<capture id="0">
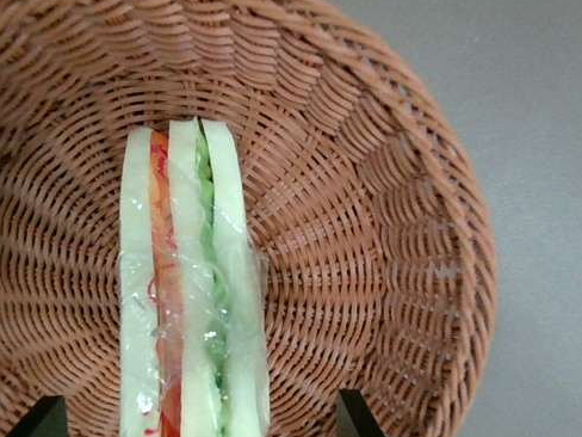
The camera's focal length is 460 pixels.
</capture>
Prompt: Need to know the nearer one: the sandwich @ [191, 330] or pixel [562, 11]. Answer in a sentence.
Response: That's the sandwich @ [191, 330].

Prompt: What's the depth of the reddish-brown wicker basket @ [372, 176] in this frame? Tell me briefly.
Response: Somewhere near 22.5 cm.

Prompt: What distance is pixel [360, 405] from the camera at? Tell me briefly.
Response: Roughly 13.4 cm from the viewpoint.

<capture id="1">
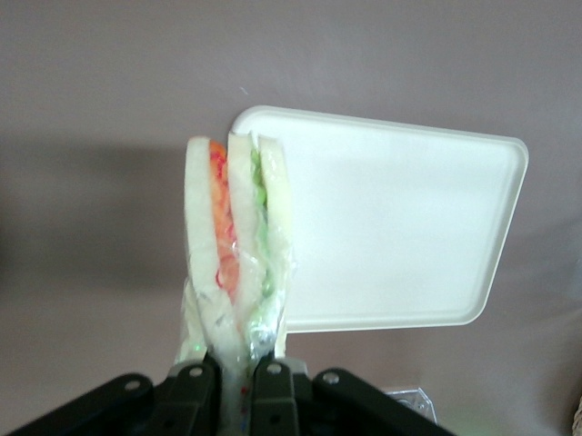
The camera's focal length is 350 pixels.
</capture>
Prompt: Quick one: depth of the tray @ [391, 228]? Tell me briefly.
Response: Around 44.6 cm.

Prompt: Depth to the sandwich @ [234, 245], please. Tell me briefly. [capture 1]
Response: Roughly 14.0 cm from the viewpoint.

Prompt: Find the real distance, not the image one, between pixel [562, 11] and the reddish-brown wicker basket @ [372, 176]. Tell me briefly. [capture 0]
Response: Roughly 12.4 cm.

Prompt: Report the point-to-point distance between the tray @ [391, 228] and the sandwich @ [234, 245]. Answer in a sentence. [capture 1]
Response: My estimate is 33.9 cm.

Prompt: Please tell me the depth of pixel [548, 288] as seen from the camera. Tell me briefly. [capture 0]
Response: 26.2 cm from the camera.

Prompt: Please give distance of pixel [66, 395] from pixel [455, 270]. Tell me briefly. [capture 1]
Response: Roughly 51.8 cm.

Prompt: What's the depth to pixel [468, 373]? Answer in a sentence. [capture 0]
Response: I'd estimate 20.7 cm.

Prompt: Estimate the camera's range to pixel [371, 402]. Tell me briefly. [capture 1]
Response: Somewhere near 9.8 cm.

